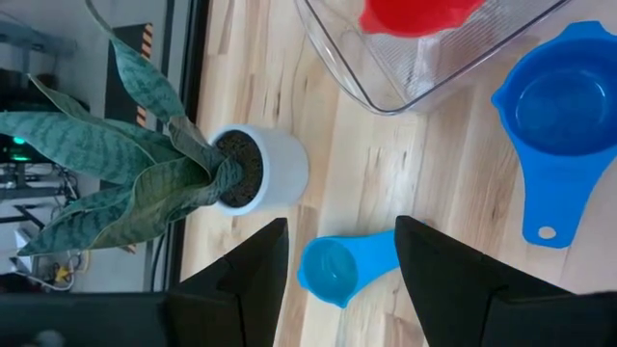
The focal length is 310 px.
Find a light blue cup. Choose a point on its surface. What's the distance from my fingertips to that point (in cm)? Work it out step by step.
Where the fingertips would meet: at (340, 231), depth ≈ 11.0 cm
Light blue cup: at (332, 272), depth ≈ 33.1 cm
Ahead = object depth − fingertip depth = 33.1 − 11.0 = 22.1 cm
Right of the fingertips ≈ 1.2 cm
Down from the fingertips ≈ 8.2 cm
Total distance = √(ahead² + right² + down²) = √(22.1² + 1.2² + 8.2²) = 23.6 cm
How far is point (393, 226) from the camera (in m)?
0.31
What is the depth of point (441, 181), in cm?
28.6
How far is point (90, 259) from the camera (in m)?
2.28
